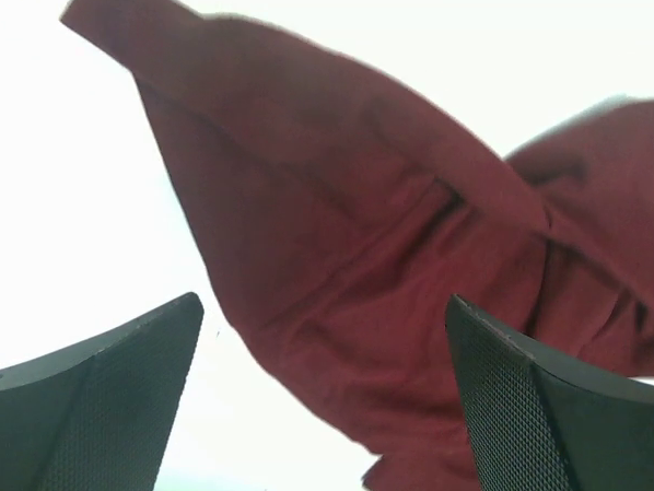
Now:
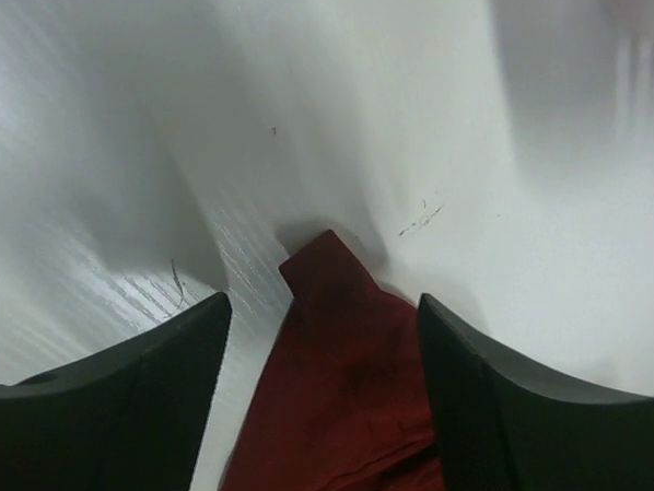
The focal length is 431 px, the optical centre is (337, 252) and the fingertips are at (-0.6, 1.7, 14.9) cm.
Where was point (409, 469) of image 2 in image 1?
[422, 241]
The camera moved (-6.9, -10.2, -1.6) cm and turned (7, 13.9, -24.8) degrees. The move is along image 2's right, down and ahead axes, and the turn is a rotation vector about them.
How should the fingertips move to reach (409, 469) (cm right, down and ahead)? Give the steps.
In image 1: (422, 241)
Lens distortion: small
Without the rotation = (422, 241) rotated by (-7, -13.9, 24.8) degrees = (305, 306)
Disparity in y = 306 - 469 = -163 px
Pixels from centre = 306 - 252 = 54 px
Depth = (focal length × move down - pixels from centre × move ahead) / disparity = (431 × (-10.2) - 54 × (-1.6)) / (-163) = (-4396.2 - (-86.4)) / (-163) = -4309.8 / (-163) = 26.4 cm
Right of the camera = (x - centre x) × depth / focal length = (409 - 337) × 26.4 / 431 = 4.4 cm
Down from the camera = (y - centre y) × depth / focal length = (469 - 252) × 26.4 / 431 = 13.3 cm
From the fingertips = (right, down, depth) - fingertips = (4.4, 13.3, 26.4) - (-0.6, 1.7, 14.9) = (5.0, 11.6, 11.5) cm
Between the fingers? no
